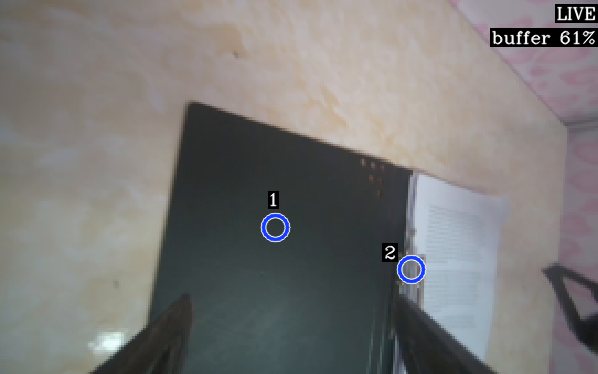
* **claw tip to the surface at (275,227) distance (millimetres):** 108
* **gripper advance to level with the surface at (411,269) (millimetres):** 141
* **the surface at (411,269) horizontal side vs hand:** right
